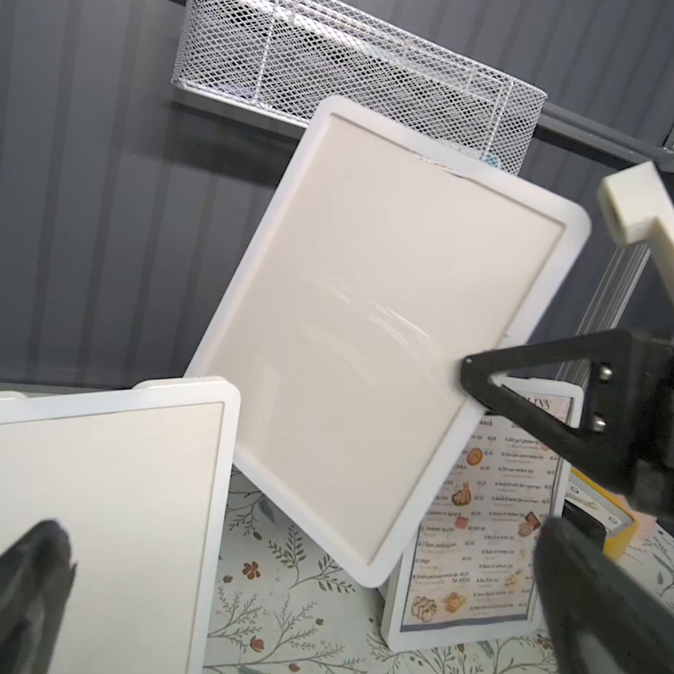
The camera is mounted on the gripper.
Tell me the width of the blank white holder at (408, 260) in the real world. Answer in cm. The real width of the blank white holder at (408, 260) is roughly 16.8 centimetres.
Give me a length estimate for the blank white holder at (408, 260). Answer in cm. From one end to the other, the blank white holder at (408, 260) is roughly 24.1 centimetres.
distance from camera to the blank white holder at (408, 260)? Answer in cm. The blank white holder at (408, 260) is at a depth of 29.5 centimetres.
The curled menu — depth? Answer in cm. The curled menu lies at roughly 41.6 centimetres from the camera.
